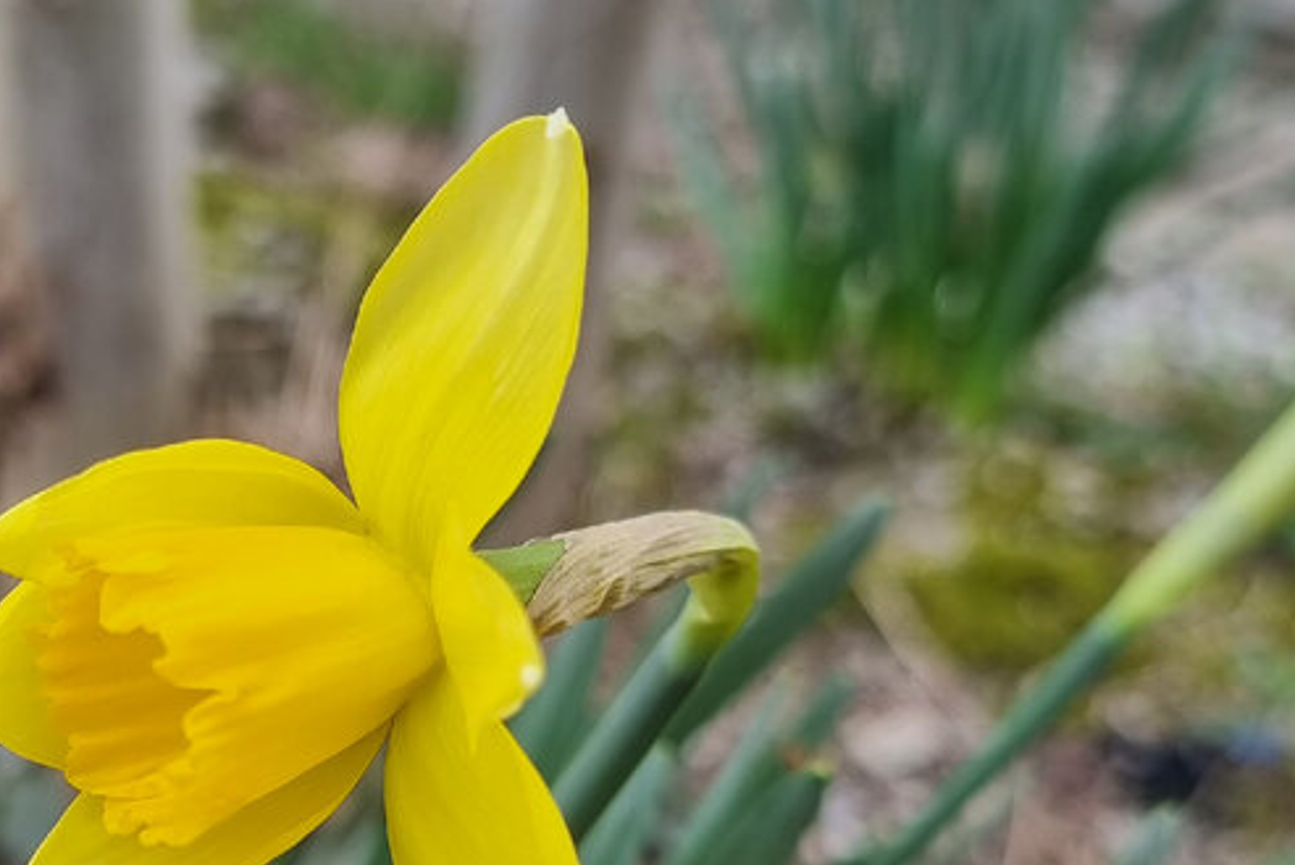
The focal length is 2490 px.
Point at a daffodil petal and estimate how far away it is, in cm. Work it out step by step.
Location: (468, 340)
Opposite edges: (395, 545), (545, 116)
Span in the image = sqrt((545 - 395)^2 + (545 - 116)^2) = 454 px
Physical span ≈ 3.6 cm
Distance from the camera = focal length * physical span / span in the image = 2490 * 3.6 / 454 = 19.7 cm
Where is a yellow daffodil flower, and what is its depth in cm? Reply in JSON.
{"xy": [327, 627], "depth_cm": 20.2}
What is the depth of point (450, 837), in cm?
20.2
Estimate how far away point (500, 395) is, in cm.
19.4
